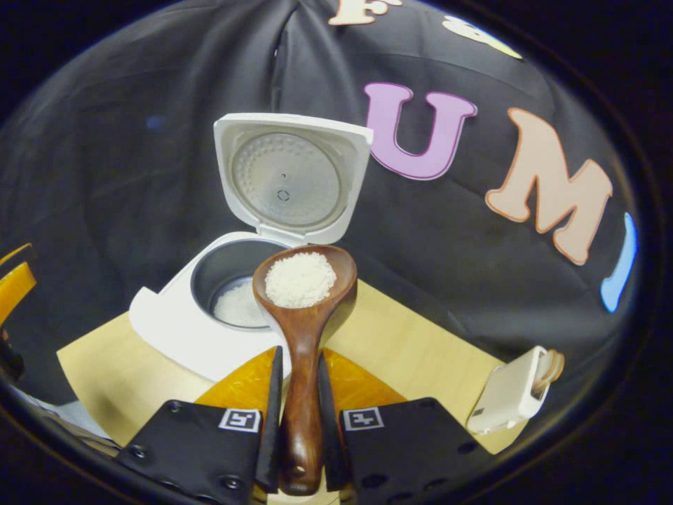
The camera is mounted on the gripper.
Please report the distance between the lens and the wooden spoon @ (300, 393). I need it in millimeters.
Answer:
85
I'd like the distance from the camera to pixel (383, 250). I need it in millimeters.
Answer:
672
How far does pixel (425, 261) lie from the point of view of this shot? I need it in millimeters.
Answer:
595
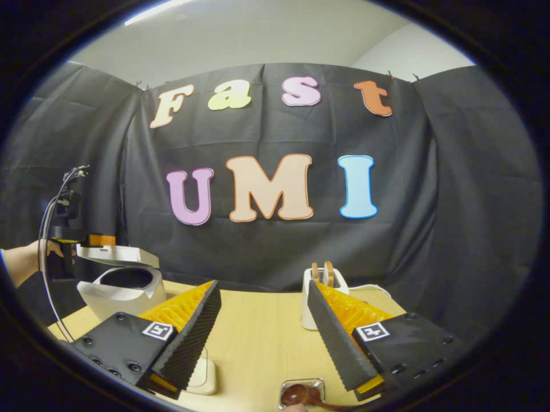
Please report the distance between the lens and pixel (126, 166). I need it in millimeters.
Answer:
744
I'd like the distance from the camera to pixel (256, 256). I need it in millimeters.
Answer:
775
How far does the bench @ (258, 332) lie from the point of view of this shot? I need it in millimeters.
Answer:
408
